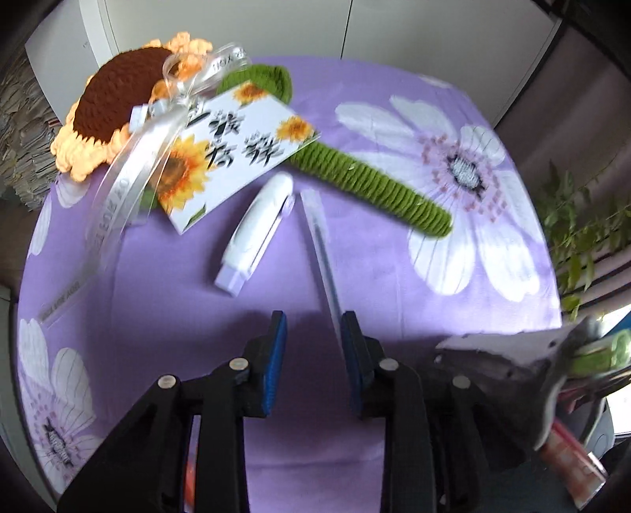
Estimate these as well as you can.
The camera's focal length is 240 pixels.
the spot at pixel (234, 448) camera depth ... 4 centimetres.
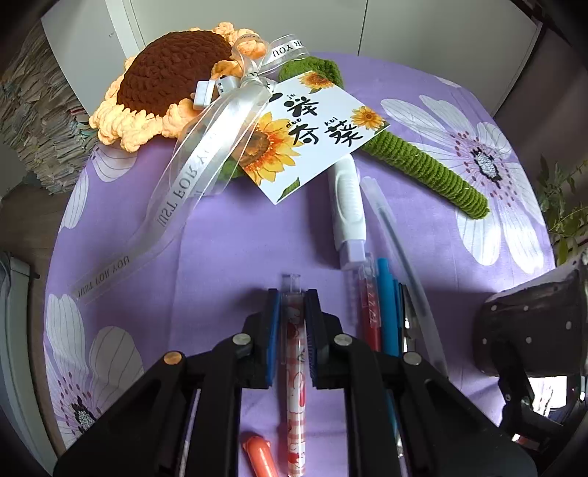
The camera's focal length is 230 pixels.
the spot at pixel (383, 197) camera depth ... 15 centimetres.
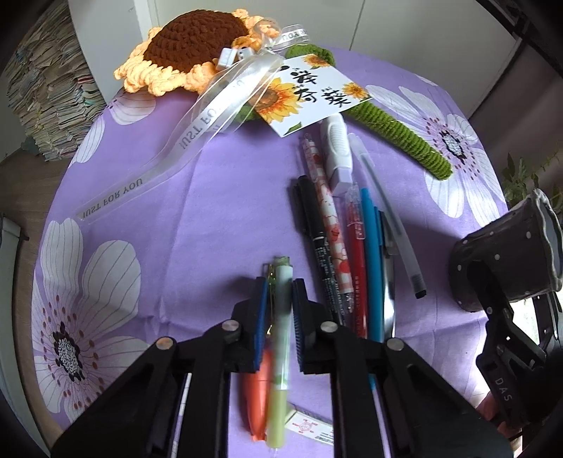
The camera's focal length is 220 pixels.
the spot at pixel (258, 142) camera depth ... 17 centimetres.
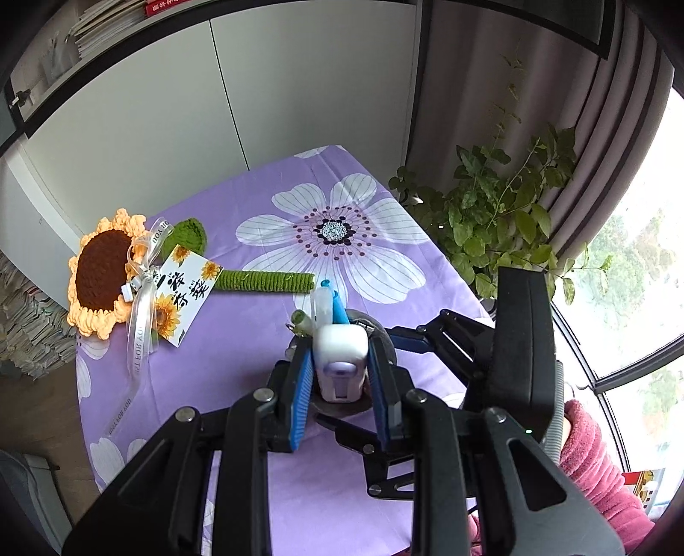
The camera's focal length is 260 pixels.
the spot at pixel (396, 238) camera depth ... 34 centimetres.
